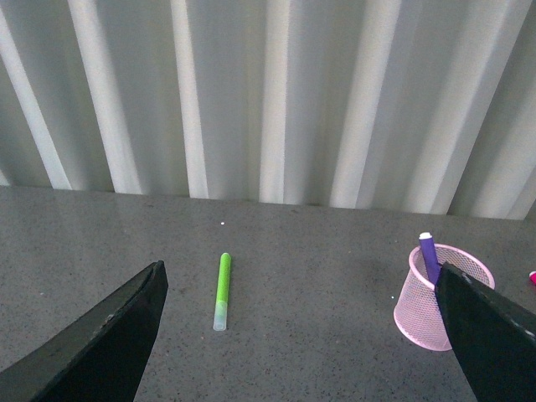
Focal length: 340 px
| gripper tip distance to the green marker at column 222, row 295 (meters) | 0.364 |
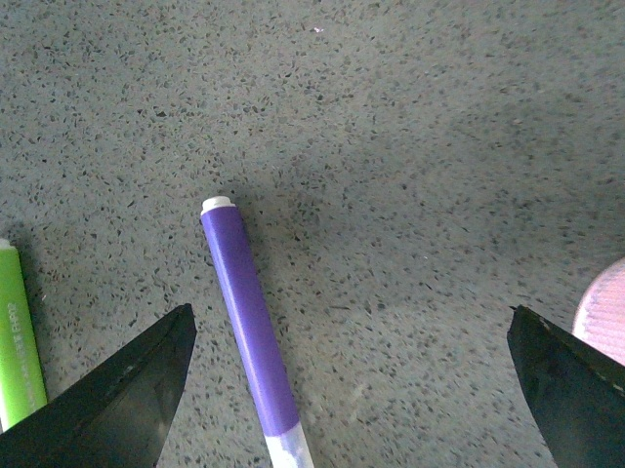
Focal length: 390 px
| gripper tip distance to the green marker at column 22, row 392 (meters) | 0.142 |
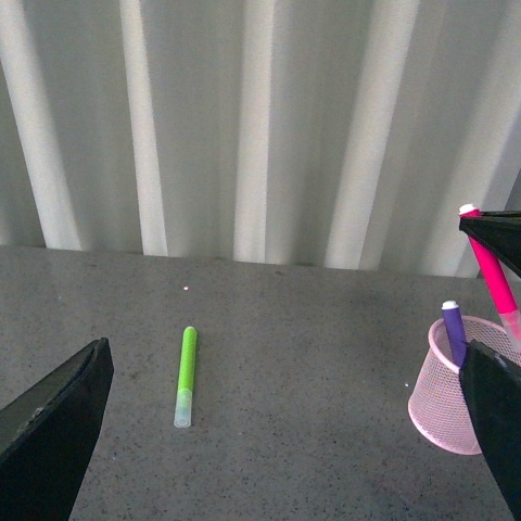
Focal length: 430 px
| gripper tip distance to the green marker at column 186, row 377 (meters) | 0.368 |
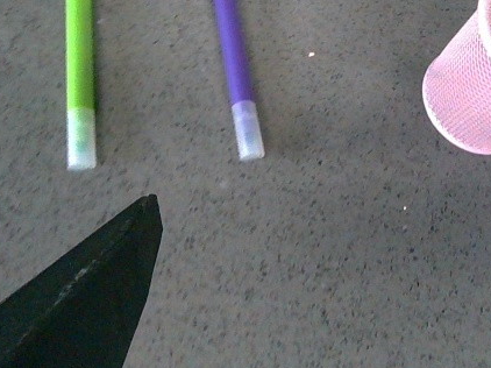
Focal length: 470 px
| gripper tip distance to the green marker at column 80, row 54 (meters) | 0.252 |
